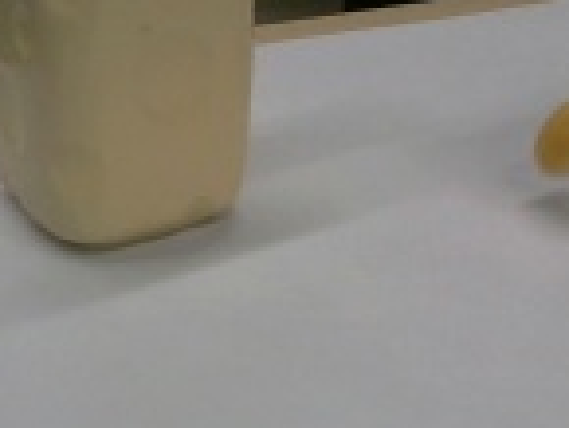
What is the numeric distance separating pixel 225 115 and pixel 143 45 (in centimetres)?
4.6

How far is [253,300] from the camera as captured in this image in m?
0.286

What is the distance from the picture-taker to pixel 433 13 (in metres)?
0.717

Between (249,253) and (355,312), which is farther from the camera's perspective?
(249,253)

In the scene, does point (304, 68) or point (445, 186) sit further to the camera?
point (304, 68)

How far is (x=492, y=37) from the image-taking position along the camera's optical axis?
593mm

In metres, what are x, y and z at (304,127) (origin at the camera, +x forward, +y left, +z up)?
(0.428, -0.008, 0.041)

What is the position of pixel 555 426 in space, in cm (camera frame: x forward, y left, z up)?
(24.1, -7.5, -6.0)

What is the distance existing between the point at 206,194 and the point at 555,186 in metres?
0.160

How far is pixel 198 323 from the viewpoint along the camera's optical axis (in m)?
0.270

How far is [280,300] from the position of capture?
0.287 m

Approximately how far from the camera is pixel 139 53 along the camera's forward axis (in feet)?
0.902

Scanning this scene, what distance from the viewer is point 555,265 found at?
1.063ft

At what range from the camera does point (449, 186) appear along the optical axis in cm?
37.8

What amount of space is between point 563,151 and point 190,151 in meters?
0.148

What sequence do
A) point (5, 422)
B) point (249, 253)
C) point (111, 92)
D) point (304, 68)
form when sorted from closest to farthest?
point (5, 422) → point (111, 92) → point (249, 253) → point (304, 68)

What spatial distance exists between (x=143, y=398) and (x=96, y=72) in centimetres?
10.4

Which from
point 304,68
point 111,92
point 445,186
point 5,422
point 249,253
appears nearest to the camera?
point 5,422

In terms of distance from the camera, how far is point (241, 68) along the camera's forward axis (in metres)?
0.305

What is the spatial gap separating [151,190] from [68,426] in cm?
10.3

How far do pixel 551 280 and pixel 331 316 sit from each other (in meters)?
0.086

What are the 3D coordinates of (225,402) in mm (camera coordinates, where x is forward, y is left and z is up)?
(237, 17, -54)

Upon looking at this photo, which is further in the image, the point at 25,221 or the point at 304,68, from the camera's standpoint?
the point at 304,68
